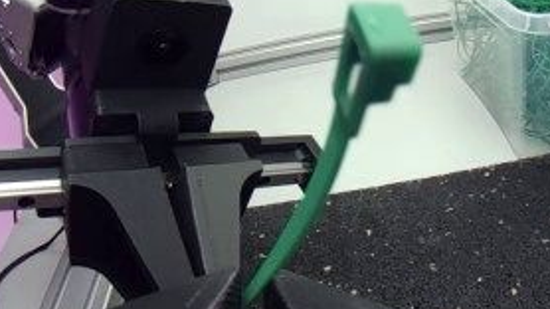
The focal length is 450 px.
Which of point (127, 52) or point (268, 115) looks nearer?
point (127, 52)

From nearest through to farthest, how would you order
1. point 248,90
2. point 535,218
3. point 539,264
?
point 539,264, point 535,218, point 248,90

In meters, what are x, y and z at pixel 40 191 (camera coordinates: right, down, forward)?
(-0.085, 0.013, 0.148)

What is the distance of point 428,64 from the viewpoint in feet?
2.170

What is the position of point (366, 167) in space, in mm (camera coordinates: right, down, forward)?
(102, 14, 492)

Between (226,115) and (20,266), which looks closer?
(20,266)

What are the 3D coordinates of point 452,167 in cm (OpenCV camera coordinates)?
(19.2, 1.4, 46.1)

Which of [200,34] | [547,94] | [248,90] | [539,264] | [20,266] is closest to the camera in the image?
[200,34]

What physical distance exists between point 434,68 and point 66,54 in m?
0.558

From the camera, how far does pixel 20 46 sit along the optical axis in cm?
22.3

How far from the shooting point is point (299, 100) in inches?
25.71

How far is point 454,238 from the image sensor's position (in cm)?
37.2

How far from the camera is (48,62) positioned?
8.96 inches

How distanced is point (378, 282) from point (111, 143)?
0.271 metres

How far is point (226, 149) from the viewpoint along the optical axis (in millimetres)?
180

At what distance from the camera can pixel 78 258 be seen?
0.513 ft

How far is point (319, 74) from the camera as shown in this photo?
0.708 metres

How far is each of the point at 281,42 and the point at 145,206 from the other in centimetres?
65.5

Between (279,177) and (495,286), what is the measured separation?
23.2cm

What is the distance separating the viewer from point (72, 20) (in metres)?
0.209

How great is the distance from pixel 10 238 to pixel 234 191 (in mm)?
522

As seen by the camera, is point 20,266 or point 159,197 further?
point 20,266

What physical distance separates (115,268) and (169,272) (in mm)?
40
